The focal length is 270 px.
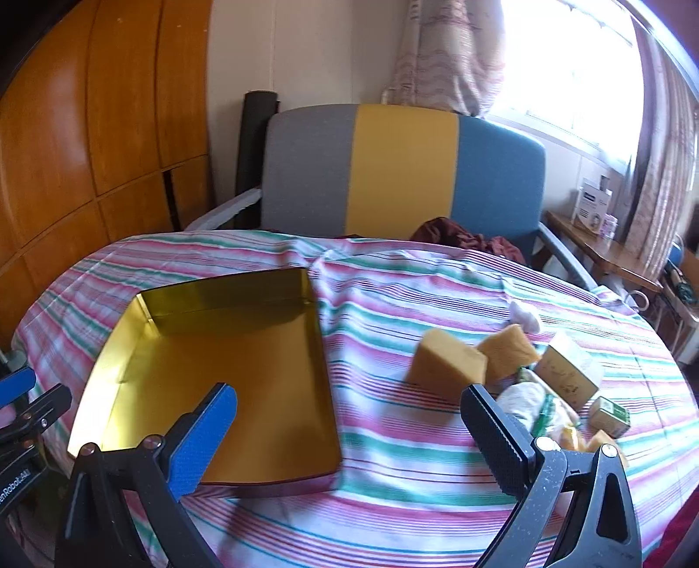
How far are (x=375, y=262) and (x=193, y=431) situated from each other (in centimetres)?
43.0

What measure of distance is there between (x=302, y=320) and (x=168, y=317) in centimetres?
21.9

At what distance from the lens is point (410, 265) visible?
457 mm

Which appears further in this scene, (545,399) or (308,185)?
(308,185)

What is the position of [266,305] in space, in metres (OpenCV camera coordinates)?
(-0.118, 0.000, 0.377)

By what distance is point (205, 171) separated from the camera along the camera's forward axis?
3.987 feet

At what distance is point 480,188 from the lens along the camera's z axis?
2.689 ft

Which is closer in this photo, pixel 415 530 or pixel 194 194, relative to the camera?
pixel 415 530

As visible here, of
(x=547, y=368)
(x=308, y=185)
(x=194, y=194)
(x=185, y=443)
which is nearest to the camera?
(x=185, y=443)

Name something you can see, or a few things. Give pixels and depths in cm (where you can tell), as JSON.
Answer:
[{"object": "beige box", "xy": [566, 372], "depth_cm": 24.9}, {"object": "empty gold metal tray", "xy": [323, 376]}, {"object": "small green box", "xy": [610, 417]}, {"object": "striped tablecloth", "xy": [415, 472], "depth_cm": 20.0}, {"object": "rolled white cloth", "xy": [522, 404], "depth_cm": 20.4}]

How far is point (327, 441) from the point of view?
0.223 metres

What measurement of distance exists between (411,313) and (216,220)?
72.2 centimetres

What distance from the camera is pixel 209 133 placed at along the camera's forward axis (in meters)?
1.143

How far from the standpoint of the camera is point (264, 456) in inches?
8.19

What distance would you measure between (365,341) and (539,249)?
1.276 m

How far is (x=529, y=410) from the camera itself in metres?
0.198

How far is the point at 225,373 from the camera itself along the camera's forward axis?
28.2cm

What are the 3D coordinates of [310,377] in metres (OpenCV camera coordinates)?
(-0.041, 0.078, 0.282)
